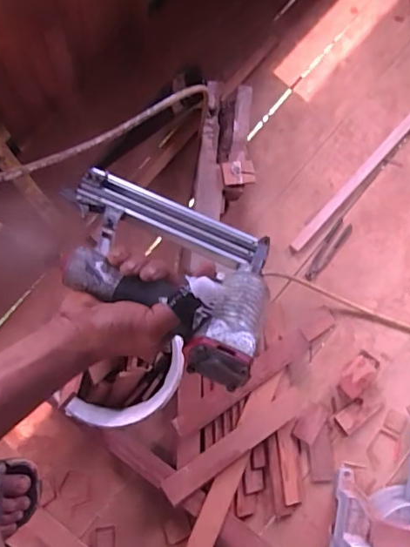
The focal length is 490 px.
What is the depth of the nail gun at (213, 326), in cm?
47.7
